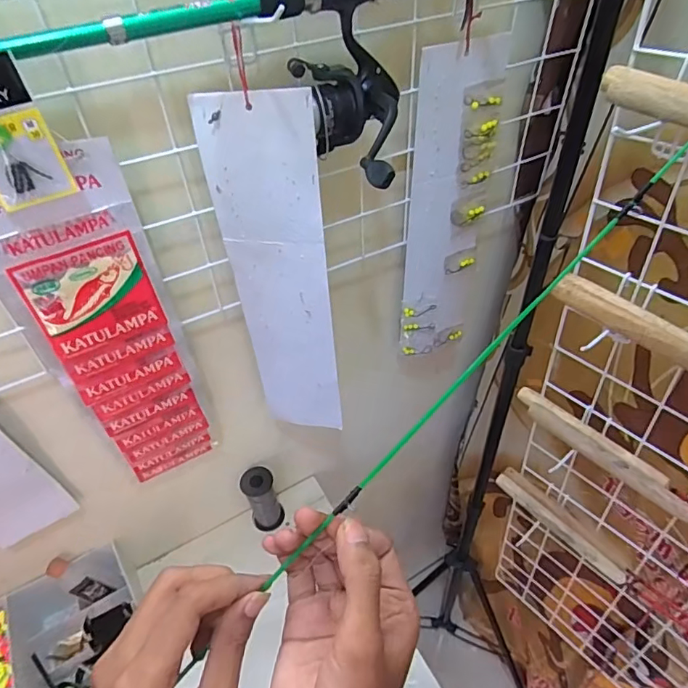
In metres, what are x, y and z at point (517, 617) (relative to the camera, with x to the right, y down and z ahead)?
(0.402, 0.632, 1.168)

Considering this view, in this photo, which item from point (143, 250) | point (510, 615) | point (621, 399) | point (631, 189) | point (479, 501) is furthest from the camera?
point (510, 615)

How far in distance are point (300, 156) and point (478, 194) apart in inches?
10.23

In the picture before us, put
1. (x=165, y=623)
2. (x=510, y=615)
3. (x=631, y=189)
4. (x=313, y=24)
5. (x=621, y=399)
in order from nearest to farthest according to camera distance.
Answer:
(x=165, y=623)
(x=313, y=24)
(x=631, y=189)
(x=621, y=399)
(x=510, y=615)

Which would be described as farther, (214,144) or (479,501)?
(479,501)

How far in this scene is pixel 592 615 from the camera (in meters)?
0.782

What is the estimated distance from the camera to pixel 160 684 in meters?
0.238

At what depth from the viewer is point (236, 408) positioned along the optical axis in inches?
26.85

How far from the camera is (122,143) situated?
0.396 meters

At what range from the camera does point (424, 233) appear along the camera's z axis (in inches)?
23.84

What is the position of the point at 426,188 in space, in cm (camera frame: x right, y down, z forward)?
(9.2, -17.4, 56.3)

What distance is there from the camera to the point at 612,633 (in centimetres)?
76.5

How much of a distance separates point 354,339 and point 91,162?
42.1cm

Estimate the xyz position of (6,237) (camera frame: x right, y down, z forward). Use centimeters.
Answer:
(-26.1, -8.2, 39.0)

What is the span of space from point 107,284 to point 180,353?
0.113 m

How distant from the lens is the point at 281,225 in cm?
46.8

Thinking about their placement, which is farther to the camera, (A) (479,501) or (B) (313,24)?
(A) (479,501)

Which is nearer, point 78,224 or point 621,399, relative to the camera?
point 78,224

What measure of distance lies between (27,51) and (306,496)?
2.301 ft

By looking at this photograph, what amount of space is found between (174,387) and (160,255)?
5.96 inches

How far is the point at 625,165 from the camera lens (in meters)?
0.578

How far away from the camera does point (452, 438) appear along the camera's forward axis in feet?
3.602

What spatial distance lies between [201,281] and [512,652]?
1142 mm
